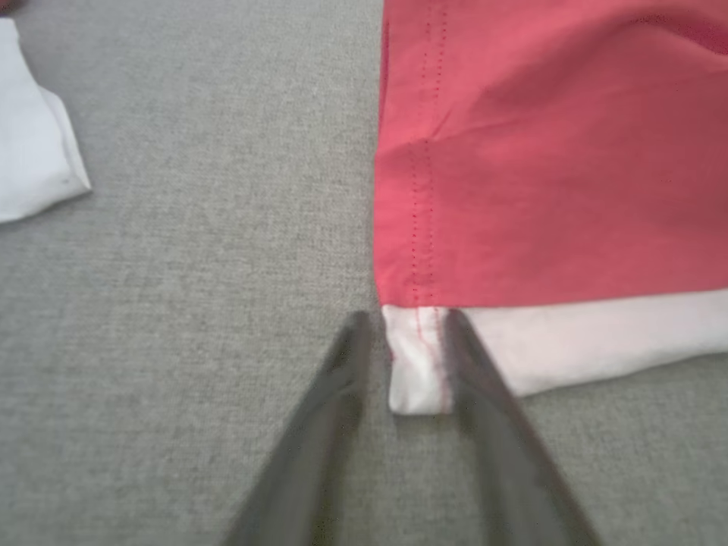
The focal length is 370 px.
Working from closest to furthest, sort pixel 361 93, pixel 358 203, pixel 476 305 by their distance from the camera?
pixel 476 305
pixel 358 203
pixel 361 93

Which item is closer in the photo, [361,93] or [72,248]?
[72,248]

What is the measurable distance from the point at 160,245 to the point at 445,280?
0.265 ft

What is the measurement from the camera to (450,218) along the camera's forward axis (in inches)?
4.22

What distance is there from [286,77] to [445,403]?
14.7 cm

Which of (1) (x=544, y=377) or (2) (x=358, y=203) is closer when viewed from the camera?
(1) (x=544, y=377)

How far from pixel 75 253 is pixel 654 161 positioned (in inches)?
6.47

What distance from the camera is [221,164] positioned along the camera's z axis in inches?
5.08

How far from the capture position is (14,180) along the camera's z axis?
114 millimetres

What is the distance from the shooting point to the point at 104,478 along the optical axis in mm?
80

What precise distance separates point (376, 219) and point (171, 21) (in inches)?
6.33

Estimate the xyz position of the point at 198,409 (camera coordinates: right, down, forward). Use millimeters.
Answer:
(-38, 32, 88)

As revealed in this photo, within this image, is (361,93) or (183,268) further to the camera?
(361,93)

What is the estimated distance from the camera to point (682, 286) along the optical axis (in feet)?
0.347

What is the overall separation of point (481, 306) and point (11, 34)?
0.193 meters

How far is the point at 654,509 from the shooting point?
0.266ft

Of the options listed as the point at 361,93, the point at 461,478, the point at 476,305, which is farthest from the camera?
the point at 361,93

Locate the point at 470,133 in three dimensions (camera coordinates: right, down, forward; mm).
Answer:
(30, -40, 105)

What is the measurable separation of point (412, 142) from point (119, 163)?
9.4 centimetres

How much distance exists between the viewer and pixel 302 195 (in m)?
0.124

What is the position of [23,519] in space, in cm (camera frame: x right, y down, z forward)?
(-6.9, 5.0, 7.6)

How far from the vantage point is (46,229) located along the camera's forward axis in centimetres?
11.1

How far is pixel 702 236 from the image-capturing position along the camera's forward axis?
0.103 metres
